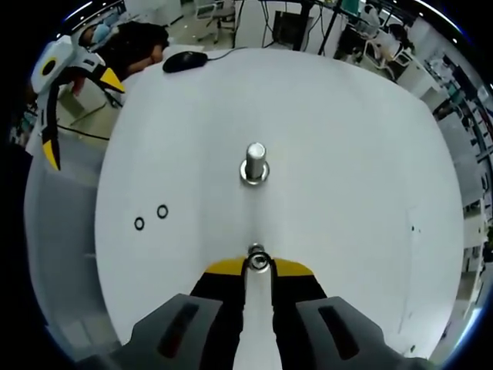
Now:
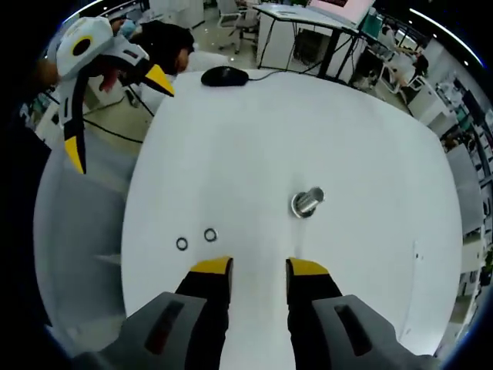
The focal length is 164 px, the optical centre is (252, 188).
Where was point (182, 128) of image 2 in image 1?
[143, 115]
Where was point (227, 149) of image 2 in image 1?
[181, 126]
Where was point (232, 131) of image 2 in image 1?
[186, 109]
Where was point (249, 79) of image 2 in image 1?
[208, 59]
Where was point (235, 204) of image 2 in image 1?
[186, 178]
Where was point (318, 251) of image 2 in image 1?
[281, 224]
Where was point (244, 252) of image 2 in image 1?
[196, 227]
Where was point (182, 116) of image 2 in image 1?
[144, 104]
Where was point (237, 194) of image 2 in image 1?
[188, 168]
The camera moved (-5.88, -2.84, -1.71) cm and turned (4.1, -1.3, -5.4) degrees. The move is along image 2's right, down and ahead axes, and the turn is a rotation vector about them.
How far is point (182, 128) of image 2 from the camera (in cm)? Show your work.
Match in image 1: (143, 115)
Lens distortion: too large to triangulate
Estimated depth ≈ 26.7 cm
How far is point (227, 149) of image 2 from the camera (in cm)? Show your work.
Match in image 1: (181, 126)
Lens distortion: too large to triangulate
Estimated depth ≈ 25.4 cm
